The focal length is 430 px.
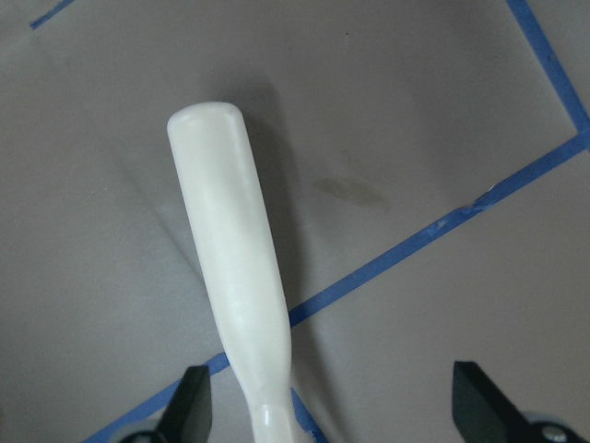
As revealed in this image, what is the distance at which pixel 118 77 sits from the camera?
0.809ft

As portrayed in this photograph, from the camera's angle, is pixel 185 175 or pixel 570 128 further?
pixel 570 128

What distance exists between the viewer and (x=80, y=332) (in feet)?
0.864

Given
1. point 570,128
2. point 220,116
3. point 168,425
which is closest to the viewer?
point 168,425

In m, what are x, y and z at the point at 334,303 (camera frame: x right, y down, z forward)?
(0.022, 0.048, 0.255)

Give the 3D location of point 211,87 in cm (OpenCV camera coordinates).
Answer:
(-4.9, -7.7, 24.5)

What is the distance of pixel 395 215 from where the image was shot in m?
0.249

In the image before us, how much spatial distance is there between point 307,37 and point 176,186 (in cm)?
11.3

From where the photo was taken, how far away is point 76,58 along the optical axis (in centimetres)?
24.6

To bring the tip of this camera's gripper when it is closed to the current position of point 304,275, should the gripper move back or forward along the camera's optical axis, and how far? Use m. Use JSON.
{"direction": "forward", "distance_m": 0.093}

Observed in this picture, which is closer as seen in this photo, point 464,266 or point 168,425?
point 168,425

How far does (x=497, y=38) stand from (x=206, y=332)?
9.36 inches

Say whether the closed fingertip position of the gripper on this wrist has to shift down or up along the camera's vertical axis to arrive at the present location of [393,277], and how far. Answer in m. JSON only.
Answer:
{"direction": "up", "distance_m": 0.025}

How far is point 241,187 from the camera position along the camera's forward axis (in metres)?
0.212

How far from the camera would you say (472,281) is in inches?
9.87

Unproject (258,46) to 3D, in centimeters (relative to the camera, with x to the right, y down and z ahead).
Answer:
(-2.2, -9.9, 24.2)

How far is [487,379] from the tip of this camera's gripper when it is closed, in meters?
0.055

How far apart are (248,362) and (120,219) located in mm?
115

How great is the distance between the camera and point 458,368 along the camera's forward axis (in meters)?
0.142

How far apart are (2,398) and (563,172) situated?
367 mm

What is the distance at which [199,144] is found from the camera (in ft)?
0.683

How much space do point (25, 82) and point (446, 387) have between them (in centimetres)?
30.7

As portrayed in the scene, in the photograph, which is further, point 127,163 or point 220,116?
point 127,163

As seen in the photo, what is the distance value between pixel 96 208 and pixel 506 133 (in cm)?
24.2

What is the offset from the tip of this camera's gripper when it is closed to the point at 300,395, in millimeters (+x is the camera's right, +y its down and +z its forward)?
(-10, 48, 102)

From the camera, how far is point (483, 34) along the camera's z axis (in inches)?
9.34

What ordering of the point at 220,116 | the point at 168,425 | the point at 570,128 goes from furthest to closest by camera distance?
the point at 570,128 → the point at 220,116 → the point at 168,425
